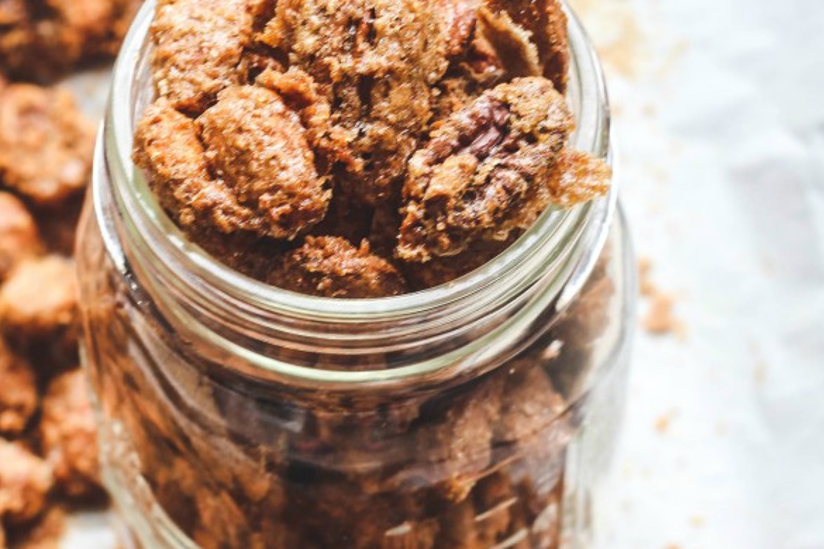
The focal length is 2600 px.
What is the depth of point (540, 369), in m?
0.37
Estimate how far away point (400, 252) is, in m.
0.34
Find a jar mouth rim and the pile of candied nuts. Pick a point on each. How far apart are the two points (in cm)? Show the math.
Jar mouth rim: at (327, 307), depth ≈ 32.9 cm
Pile of candied nuts: at (364, 107), depth ≈ 33.9 cm
Difference in the image plane ≈ 2.7 cm
Depth difference = 33.9 - 32.9 = 1.0 cm
Total distance = √(difference in the image plane² + depth difference²) = √(2.7² + 1.0²) = 2.9 cm
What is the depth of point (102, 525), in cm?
45.1
